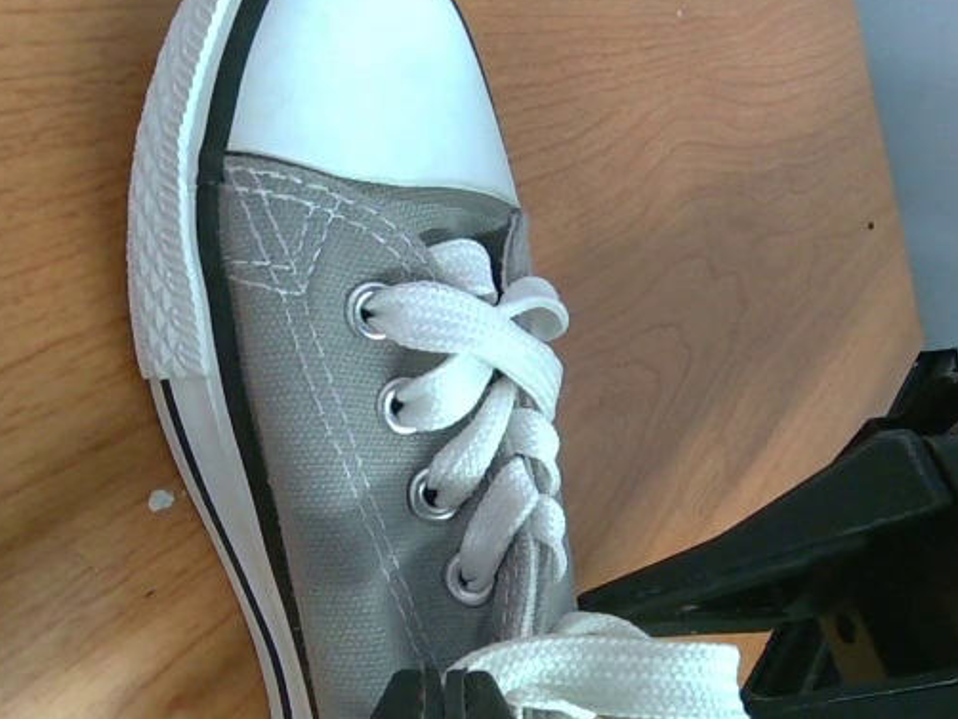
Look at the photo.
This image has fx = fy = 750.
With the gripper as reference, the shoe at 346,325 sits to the left.
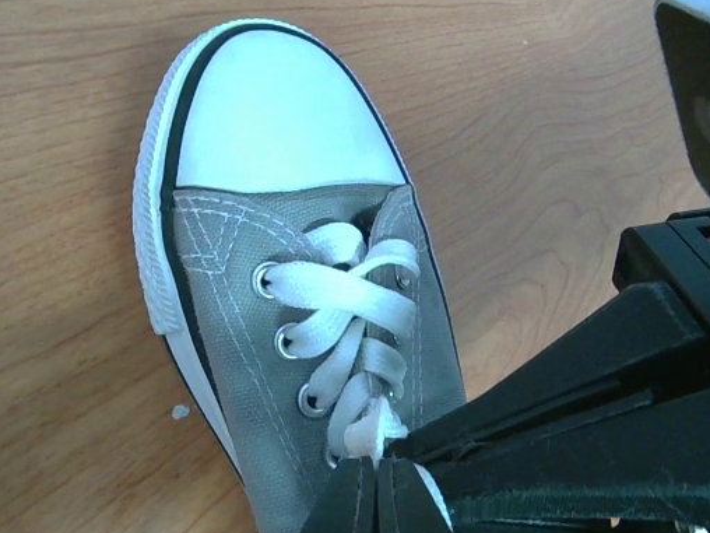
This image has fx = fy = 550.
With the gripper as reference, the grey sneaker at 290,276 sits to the left.
